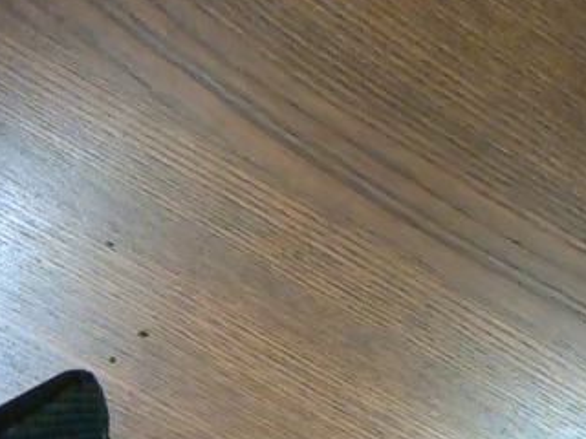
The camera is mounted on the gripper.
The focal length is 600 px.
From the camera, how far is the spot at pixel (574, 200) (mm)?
163 mm.
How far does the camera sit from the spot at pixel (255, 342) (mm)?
207 mm, roughly.
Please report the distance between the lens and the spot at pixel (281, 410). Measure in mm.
It's roughly 214 mm from the lens.
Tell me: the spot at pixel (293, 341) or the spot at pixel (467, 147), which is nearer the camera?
The spot at pixel (467, 147) sits closer.
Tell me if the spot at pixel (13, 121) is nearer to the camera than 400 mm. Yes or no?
yes
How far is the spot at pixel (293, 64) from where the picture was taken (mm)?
171 mm from the camera.
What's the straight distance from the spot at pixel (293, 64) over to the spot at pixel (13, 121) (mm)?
I get 92 mm.
